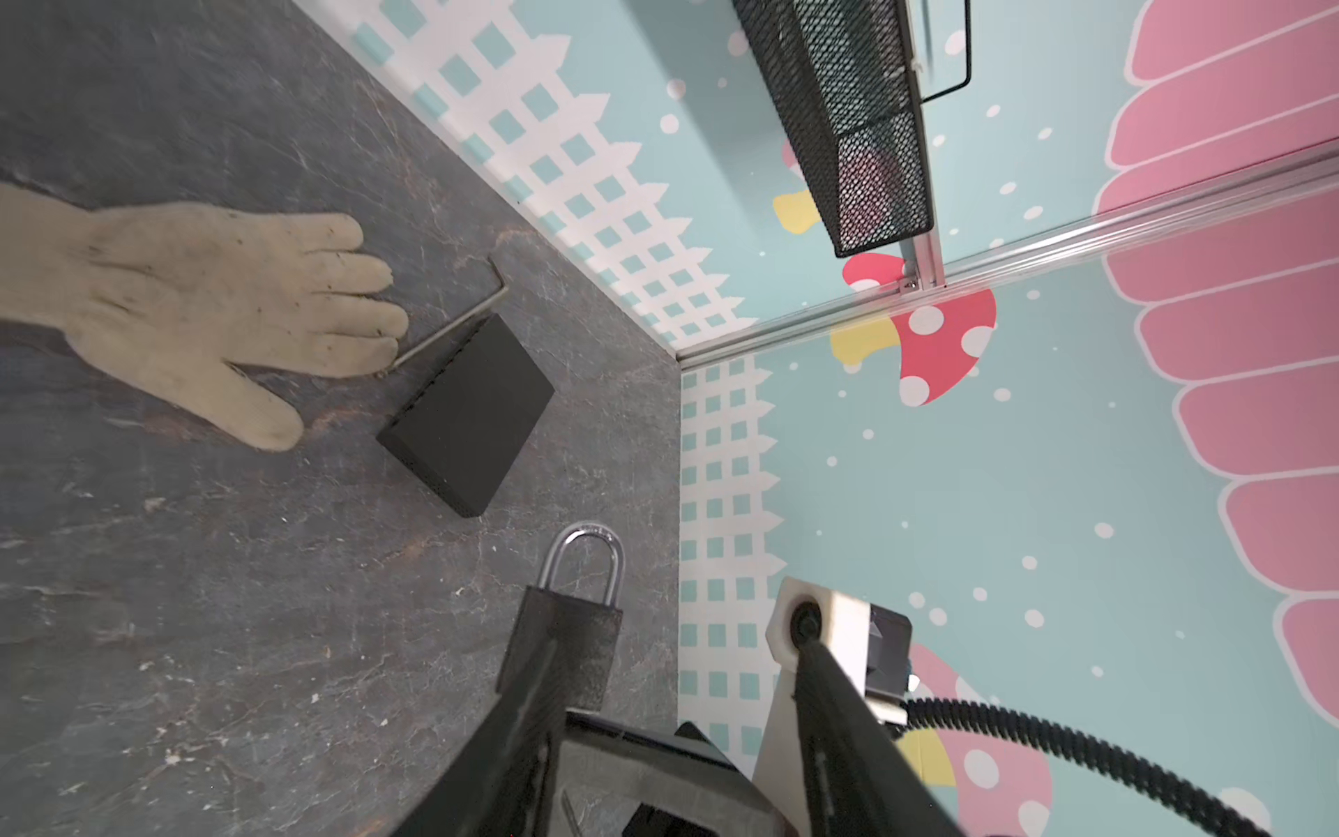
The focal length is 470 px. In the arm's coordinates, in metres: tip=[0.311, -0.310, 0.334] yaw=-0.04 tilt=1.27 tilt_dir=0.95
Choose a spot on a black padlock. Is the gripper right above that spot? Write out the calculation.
Black padlock: at (560, 617)
Going straight down, the gripper lands at: (105, 666)
Offset right in the image ≈ 0.021 m
Offset up in the image ≈ 0.012 m
Image right, in the arm's axes = (cos(yaw), sin(yaw)) = (cos(-0.04), sin(-0.04)) = (0.999, -0.040)
Image up, in the arm's axes = (-sin(yaw), cos(yaw)) = (0.040, 0.999)
Move = offset right * image right + offset up * image up = 0.021 * (0.999, -0.040) + 0.012 * (0.040, 0.999) = (0.021, 0.011) m
Goal = tip + move = (0.311, -0.310) + (0.021, 0.011) = (0.332, -0.299) m
Distance to move = sqrt(0.021^2 + 0.011^2) = 0.024 m
Lined up (within 0.02 m)? 0.024 >= 0.02, so no
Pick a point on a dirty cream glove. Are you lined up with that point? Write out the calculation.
Dirty cream glove: at (178, 291)
Going straight down, the gripper lands at: (105, 666)
Offset right in the image ≈ -0.041 m, after correcting for the viewing angle (in raw pixels, the point is right of the landing spot)
Offset up in the image ≈ 0.184 m
Image right, in the arm's axes = (cos(yaw), sin(yaw)) = (cos(-0.04), sin(-0.04)) = (0.999, -0.040)
Image up, in the arm's axes = (-sin(yaw), cos(yaw)) = (0.040, 0.999)
Move = offset right * image right + offset up * image up = -0.041 * (0.999, -0.040) + 0.184 * (0.040, 0.999) = (-0.034, 0.185) m
Goal = tip + move = (0.311, -0.310) + (-0.034, 0.185) = (0.277, -0.125) m
Distance to move = sqrt((-0.034)^2 + 0.185^2) = 0.188 m
Lined up (within 0.02 m)? 0.188 >= 0.02, so no
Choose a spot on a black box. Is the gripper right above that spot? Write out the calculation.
Black box: at (457, 434)
Going straight down, the gripper lands at: (105, 666)
Offset right in the image ≈ 0.142 m
Offset up in the image ≈ 0.162 m
Image right, in the arm's axes = (cos(yaw), sin(yaw)) = (cos(-0.04), sin(-0.04)) = (0.999, -0.040)
Image up, in the arm's axes = (-sin(yaw), cos(yaw)) = (0.040, 0.999)
Move = offset right * image right + offset up * image up = 0.142 * (0.999, -0.040) + 0.162 * (0.040, 0.999) = (0.148, 0.156) m
Goal = tip + move = (0.311, -0.310) + (0.148, 0.156) = (0.459, -0.154) m
Distance to move = sqrt(0.148^2 + 0.156^2) = 0.215 m
Lined up (within 0.02 m)? 0.215 >= 0.02, so no
